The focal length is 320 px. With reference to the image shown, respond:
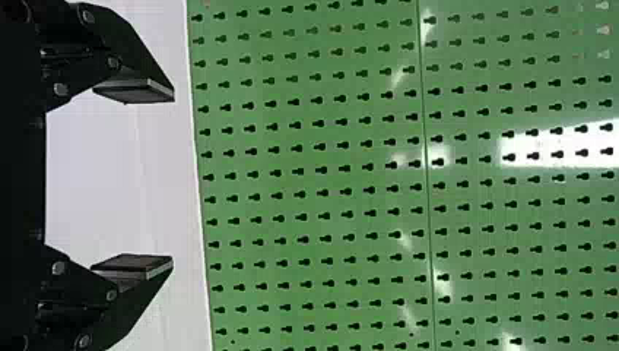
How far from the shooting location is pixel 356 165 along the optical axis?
0.625m

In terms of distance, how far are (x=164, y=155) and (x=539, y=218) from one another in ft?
2.462

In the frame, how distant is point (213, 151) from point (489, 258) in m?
0.589

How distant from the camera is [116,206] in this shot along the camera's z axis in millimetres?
606

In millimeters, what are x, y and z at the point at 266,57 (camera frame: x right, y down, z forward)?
(-86, -243, 637)

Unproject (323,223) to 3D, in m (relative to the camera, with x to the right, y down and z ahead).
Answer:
(0.029, 0.091, 0.633)

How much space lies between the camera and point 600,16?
1.953 ft

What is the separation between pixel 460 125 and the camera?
0.613m

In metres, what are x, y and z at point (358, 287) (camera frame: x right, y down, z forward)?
(0.100, 0.221, 0.634)

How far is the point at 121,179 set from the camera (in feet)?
1.992

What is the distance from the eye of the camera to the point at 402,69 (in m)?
0.615

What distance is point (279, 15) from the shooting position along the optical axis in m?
0.623

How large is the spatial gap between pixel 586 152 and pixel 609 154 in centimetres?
4.7

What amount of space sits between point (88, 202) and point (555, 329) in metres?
0.941

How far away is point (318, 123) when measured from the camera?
25.39 inches

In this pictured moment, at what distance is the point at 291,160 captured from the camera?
24.86 inches

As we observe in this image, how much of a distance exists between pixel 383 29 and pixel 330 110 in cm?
18.6

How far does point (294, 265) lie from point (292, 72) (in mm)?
387
